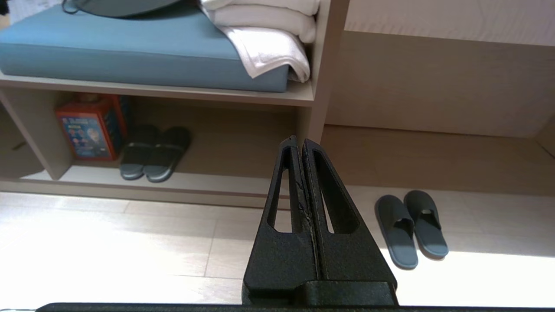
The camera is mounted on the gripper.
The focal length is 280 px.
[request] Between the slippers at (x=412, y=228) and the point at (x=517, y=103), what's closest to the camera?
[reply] slippers at (x=412, y=228)
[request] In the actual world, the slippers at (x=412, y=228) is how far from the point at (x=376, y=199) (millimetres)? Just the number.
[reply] 159
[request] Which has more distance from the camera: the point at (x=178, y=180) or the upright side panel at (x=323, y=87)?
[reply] point at (x=178, y=180)
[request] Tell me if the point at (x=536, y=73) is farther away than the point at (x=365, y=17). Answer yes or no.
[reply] Yes
